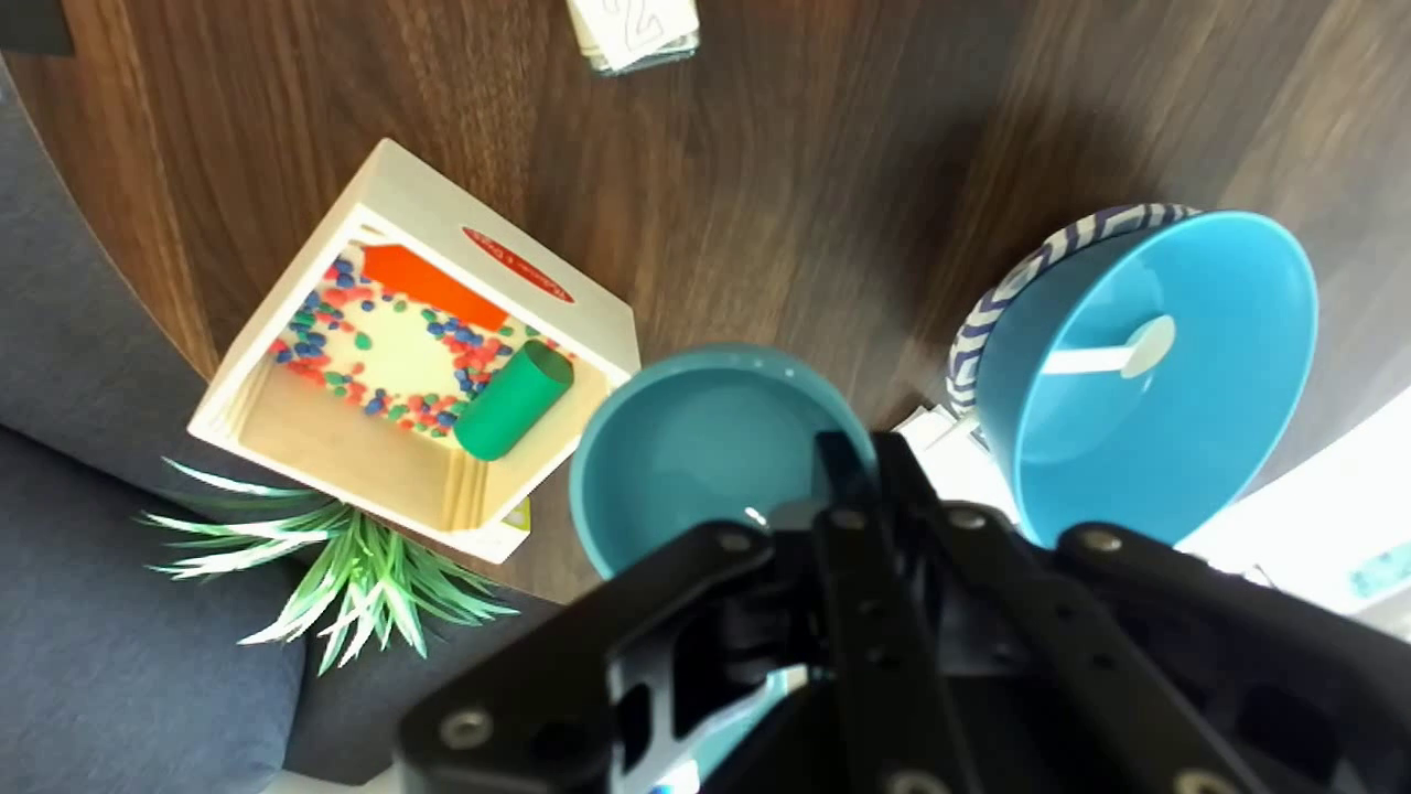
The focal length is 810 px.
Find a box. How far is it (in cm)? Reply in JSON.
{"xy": [287, 406], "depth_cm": 37.0}
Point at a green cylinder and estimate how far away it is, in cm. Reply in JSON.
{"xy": [526, 387], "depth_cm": 38.4}
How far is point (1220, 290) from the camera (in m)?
0.405
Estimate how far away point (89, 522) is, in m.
1.168
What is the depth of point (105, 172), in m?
0.320
